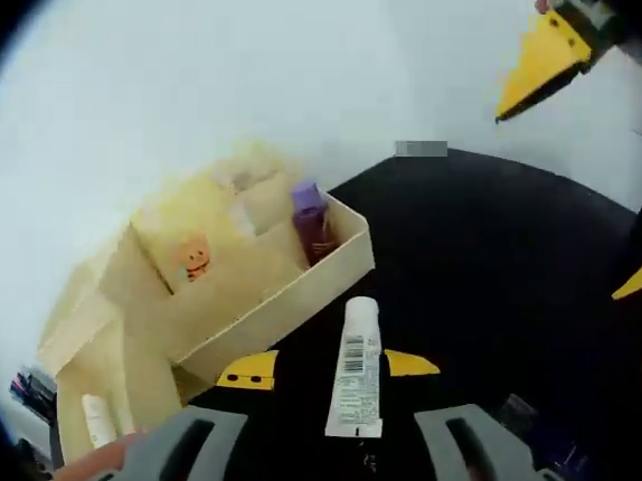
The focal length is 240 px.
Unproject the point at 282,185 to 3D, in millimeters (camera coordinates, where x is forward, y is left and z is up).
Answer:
(290, 48, 69)

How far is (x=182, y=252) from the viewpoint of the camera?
0.235 metres

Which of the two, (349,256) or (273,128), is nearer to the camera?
(349,256)

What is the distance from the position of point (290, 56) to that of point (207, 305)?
37.9 cm

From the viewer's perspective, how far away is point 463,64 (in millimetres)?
307

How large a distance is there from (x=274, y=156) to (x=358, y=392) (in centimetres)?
29.0

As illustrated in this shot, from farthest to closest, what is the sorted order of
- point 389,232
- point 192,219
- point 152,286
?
point 389,232, point 192,219, point 152,286

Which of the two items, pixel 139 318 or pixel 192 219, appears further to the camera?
pixel 192 219

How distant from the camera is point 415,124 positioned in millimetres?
501

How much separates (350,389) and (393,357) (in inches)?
3.10

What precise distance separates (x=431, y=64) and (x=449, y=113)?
120 mm

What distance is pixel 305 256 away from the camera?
0.817 ft

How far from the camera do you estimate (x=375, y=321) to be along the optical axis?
0.177 meters

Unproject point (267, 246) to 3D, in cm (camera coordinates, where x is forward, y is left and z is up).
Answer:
(24.5, 5.6, -0.6)

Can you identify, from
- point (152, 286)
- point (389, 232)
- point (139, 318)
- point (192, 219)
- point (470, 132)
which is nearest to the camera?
point (139, 318)

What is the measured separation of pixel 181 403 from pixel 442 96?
0.630 meters

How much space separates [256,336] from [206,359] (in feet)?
0.169

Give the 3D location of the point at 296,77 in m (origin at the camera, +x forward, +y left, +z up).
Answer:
(0.319, 0.041, 0.265)

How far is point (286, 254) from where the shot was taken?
0.831 feet

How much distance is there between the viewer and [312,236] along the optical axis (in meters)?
0.222

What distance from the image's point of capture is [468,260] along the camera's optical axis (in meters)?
0.214

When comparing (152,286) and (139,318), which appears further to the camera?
(152,286)

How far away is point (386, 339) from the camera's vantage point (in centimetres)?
18.0
